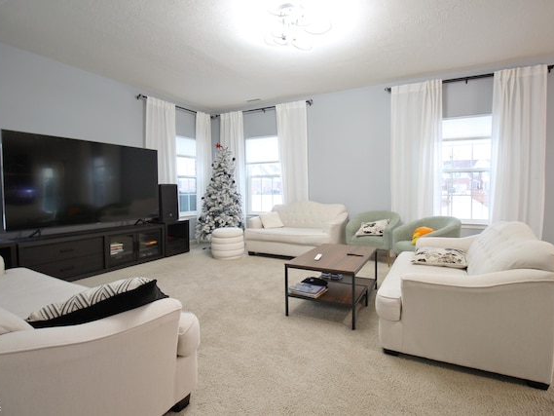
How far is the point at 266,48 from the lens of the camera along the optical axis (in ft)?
12.0

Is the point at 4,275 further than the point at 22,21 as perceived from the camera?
No

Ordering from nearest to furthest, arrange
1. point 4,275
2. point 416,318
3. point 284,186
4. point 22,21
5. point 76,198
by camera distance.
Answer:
point 416,318 < point 4,275 < point 22,21 < point 76,198 < point 284,186

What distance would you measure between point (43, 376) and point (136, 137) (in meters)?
4.77

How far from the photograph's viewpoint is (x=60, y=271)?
3.66 meters

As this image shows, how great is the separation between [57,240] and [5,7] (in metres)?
2.39

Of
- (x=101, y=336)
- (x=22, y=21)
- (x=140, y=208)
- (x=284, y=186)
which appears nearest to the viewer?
(x=101, y=336)

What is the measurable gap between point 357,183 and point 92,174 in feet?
13.5

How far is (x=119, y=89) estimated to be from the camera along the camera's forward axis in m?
4.82

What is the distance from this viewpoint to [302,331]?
2416 millimetres

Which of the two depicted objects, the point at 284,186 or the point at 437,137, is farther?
the point at 284,186

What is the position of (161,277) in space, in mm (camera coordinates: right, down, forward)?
(-1514, 906, 3966)

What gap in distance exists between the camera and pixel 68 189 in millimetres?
3910

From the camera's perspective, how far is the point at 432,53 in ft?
12.5

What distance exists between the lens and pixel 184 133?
6.12m

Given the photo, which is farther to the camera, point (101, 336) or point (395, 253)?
point (395, 253)

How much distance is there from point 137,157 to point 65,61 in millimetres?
1491

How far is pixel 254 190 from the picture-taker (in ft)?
21.2

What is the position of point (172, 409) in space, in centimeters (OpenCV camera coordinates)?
(-54, 105, 157)

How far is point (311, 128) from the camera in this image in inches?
223

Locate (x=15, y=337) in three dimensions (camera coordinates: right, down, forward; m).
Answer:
(-0.85, 0.42, 0.99)

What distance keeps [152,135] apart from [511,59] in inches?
219

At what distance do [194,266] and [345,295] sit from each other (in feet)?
8.42
